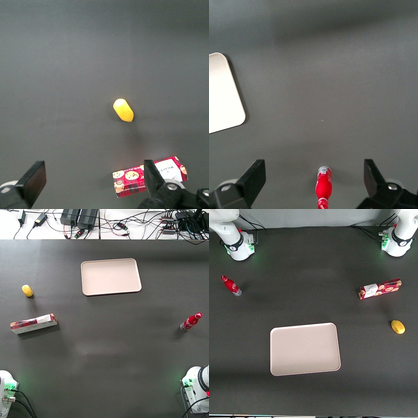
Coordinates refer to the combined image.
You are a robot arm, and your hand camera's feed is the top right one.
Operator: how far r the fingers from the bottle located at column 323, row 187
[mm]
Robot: around 404 millimeters
